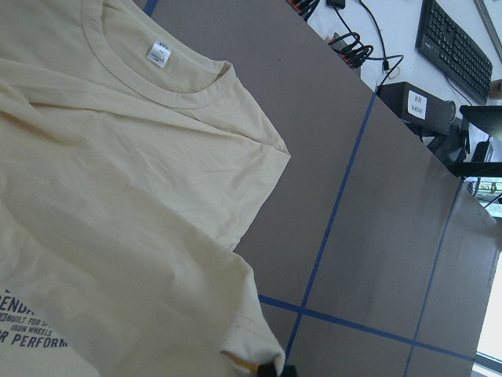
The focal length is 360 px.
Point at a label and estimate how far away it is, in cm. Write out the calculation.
Location: (417, 102)
Opposite edges: (417, 93), (417, 117)
Apparent span = 117 - 93 = 24 px
Actual span ~ 5.2 cm
Distance from the camera = focal length * actual span / apparent span = 360 * 5.2 / 24 = 78.0 cm
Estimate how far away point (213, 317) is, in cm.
20.6
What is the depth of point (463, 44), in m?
1.037
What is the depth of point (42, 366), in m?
0.356
